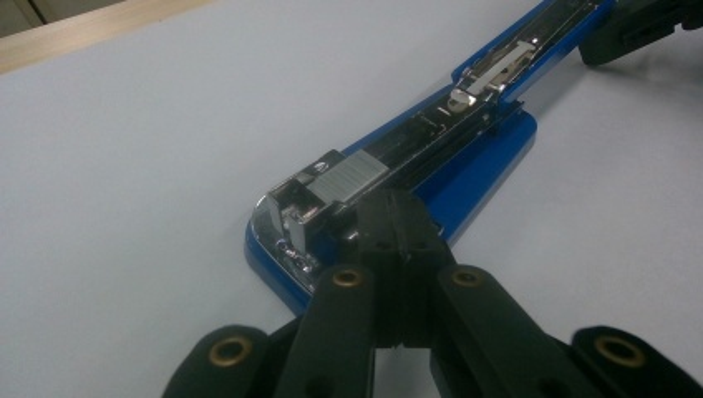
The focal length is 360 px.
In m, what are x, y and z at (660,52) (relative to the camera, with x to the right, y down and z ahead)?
(0.189, -0.090, 0.219)

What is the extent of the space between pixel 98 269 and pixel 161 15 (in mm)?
243

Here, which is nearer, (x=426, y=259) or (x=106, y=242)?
(x=426, y=259)

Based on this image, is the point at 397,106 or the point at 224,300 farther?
the point at 397,106

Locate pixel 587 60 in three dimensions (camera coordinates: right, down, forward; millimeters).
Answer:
(134, -79, 203)

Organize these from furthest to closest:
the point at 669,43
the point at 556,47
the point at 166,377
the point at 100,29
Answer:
the point at 100,29 > the point at 669,43 > the point at 556,47 > the point at 166,377

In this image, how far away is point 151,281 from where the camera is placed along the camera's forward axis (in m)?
0.123

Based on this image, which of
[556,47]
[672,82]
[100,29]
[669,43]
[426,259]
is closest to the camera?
[426,259]

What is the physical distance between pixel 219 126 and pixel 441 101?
104mm

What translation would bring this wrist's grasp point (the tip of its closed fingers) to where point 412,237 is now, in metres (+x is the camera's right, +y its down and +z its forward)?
(0.004, 0.001, -0.035)

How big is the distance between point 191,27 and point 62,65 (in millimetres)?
75

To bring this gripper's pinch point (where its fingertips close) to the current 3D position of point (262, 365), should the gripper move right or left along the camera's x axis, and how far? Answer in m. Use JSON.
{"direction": "left", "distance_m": 0.024}

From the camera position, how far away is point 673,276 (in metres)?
0.127

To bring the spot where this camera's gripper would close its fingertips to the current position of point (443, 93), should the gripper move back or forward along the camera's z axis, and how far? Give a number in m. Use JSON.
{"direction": "forward", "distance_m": 0.027}

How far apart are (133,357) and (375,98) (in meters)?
0.150

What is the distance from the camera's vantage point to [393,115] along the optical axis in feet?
0.589

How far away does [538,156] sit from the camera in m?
0.162

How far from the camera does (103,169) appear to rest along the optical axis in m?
0.154

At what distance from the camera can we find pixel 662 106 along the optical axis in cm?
18.6

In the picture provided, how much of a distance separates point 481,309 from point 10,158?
0.656ft

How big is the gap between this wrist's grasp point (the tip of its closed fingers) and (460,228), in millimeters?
35

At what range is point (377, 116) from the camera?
179 mm

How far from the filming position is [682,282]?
12.5 cm

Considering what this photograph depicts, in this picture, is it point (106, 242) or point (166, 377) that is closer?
point (166, 377)

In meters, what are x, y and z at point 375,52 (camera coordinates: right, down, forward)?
(0.014, -0.088, 0.215)

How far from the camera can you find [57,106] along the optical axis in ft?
0.586

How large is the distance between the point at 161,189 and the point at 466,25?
210 millimetres
